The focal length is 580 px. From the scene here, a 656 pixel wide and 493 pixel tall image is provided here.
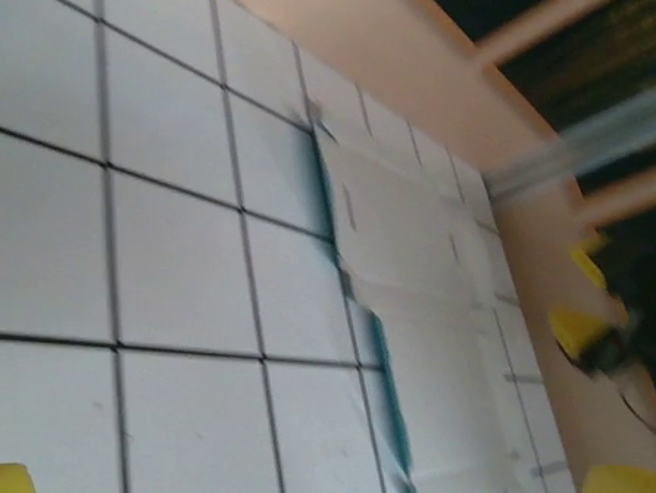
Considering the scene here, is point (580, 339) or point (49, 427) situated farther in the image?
point (580, 339)

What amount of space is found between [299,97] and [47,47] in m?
0.234

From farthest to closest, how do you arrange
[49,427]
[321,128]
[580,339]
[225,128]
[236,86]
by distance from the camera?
[580,339] > [321,128] > [236,86] > [225,128] > [49,427]

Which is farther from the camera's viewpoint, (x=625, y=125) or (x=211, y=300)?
(x=625, y=125)

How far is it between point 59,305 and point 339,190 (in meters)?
0.285

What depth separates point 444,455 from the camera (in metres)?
0.469

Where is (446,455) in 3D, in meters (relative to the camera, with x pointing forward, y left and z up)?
(0.471, -0.097, -0.171)

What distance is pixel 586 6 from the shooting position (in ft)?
1.869

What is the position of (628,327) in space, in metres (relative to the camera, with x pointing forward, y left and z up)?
(0.568, -0.288, -0.078)

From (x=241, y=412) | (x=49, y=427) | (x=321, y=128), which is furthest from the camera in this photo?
(x=321, y=128)

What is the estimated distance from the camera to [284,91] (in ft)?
1.600

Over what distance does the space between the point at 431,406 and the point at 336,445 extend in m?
0.140

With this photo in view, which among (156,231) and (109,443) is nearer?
(109,443)

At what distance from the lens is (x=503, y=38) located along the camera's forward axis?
23.13 inches

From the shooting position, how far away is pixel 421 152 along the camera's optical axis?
0.683 metres

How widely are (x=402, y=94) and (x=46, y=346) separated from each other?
48.9cm

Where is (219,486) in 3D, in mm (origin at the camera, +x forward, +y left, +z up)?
(284, 55, -121)

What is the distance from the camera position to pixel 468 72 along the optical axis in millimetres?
626

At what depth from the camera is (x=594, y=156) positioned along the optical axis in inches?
30.63

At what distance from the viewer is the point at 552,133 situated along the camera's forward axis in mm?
773

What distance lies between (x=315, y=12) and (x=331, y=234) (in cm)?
19.6

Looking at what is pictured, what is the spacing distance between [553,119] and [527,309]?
0.246 metres

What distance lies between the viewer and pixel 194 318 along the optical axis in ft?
1.036
